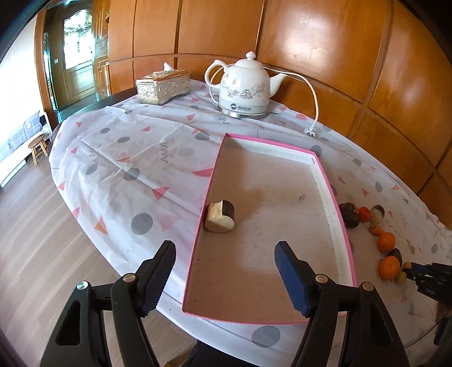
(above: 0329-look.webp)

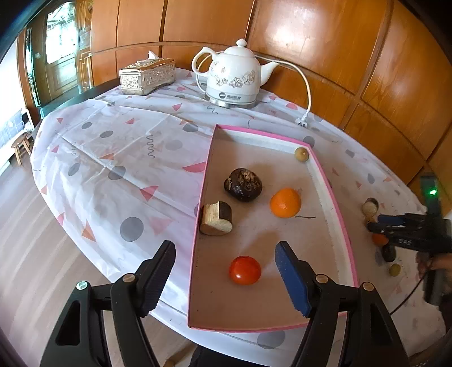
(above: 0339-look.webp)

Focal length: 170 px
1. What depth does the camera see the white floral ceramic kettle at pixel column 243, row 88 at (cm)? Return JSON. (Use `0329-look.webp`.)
{"answer_cm": 38.2}
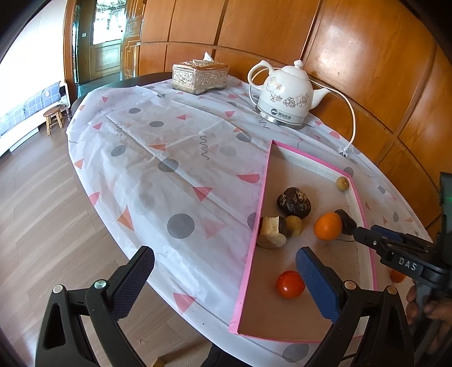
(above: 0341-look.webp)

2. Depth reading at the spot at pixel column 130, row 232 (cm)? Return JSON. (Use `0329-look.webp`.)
{"answer_cm": 19.3}
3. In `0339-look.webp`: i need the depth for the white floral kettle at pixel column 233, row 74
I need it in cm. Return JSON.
{"answer_cm": 34.6}
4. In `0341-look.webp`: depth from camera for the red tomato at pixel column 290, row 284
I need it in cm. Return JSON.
{"answer_cm": 14.1}
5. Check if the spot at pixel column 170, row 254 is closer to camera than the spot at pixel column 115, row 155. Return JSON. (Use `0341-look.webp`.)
{"answer": true}
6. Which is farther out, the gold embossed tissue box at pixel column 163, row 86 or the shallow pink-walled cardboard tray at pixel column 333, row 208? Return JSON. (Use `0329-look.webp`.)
{"answer": "gold embossed tissue box"}
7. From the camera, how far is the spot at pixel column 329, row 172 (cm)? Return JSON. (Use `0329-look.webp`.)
{"answer_cm": 32.7}
